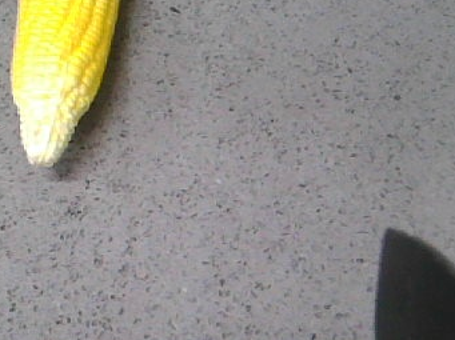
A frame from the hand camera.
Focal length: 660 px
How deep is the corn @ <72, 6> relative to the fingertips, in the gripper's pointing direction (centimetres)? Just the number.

20.7

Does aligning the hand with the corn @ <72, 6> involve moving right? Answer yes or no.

no

